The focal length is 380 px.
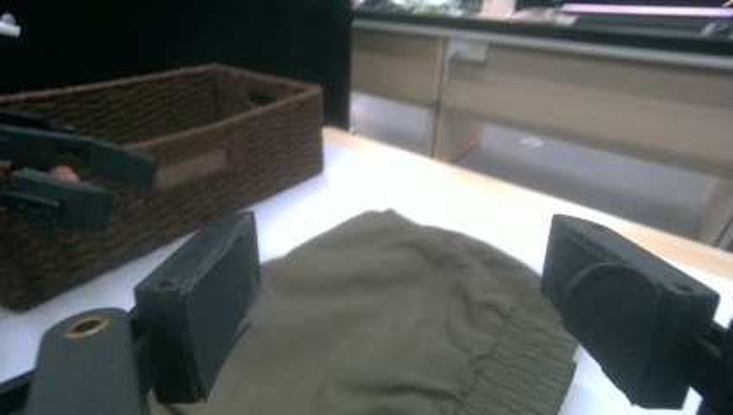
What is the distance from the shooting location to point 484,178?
0.589m

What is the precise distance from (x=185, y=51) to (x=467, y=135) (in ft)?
5.103

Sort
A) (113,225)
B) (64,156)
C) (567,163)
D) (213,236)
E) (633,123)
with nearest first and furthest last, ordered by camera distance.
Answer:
1. (213,236)
2. (64,156)
3. (113,225)
4. (633,123)
5. (567,163)

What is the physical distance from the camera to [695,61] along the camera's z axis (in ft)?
3.670

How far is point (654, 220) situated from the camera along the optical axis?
5.607ft

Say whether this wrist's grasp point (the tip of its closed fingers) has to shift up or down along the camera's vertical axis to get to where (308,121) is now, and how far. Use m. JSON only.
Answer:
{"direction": "up", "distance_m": 0.120}

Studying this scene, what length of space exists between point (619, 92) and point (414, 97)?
0.907 metres

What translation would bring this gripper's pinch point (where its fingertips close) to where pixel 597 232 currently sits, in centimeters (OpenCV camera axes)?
(4.1, -0.1, -3.2)

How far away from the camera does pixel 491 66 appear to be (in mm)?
1625

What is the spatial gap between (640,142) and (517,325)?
58.30 inches

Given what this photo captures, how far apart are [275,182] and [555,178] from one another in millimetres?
1925

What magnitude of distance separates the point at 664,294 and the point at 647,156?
168.8 centimetres

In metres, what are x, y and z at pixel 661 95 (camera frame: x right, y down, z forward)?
(1.021, -0.385, 1.289)

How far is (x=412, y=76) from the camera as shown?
189.7 centimetres

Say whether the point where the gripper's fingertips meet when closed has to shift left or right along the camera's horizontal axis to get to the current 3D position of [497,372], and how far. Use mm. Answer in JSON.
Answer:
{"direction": "right", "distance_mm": 79}

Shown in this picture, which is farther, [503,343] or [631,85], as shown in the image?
[631,85]

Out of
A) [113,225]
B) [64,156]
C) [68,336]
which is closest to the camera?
[68,336]

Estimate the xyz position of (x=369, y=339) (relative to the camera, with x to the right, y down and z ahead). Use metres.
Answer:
(0.002, 0.101, 0.286)

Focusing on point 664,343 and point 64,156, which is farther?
point 64,156

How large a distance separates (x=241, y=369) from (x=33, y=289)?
0.214 meters

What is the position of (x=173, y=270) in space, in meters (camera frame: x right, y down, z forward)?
(-0.035, 0.012, 0.068)

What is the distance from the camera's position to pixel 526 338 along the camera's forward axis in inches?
10.61

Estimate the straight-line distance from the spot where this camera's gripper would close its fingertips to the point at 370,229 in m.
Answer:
0.275

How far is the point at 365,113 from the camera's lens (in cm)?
283.8

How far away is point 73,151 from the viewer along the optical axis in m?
0.238

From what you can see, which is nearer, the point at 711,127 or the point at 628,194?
the point at 711,127

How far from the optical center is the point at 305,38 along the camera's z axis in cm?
141.1
